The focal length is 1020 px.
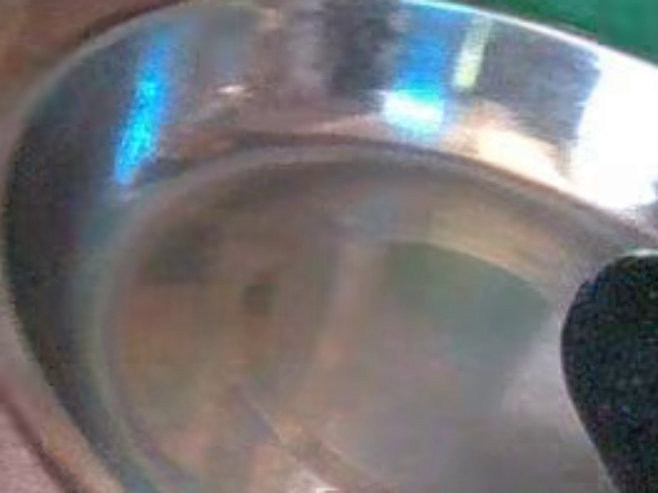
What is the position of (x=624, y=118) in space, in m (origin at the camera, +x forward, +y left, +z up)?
(0.213, -0.060, 0.026)

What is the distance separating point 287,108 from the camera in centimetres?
20.7

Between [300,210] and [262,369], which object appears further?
[300,210]

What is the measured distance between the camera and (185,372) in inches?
6.38

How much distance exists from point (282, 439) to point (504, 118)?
0.308 feet

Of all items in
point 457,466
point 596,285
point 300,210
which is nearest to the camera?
point 596,285

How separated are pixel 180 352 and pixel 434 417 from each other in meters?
0.043

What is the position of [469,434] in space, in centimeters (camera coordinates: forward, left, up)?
(16.7, -2.3, -3.1)

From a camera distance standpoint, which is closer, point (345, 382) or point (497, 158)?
point (345, 382)

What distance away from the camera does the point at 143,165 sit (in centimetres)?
18.7

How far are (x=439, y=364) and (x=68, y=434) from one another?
7.8 cm

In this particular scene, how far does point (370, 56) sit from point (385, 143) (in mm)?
19

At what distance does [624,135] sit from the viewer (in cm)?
21.3

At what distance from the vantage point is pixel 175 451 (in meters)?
0.150

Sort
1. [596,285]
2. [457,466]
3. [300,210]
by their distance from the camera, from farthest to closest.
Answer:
[300,210], [457,466], [596,285]

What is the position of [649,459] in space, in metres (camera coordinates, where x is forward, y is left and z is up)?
(0.092, -0.028, -0.019)

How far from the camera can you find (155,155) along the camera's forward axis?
0.622 ft

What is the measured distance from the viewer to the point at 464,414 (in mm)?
170

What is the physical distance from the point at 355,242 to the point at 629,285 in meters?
0.101

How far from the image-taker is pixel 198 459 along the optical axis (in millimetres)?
150

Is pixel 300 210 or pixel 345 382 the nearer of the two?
pixel 345 382

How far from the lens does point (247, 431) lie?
0.514ft

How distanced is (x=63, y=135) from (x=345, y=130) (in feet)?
0.216
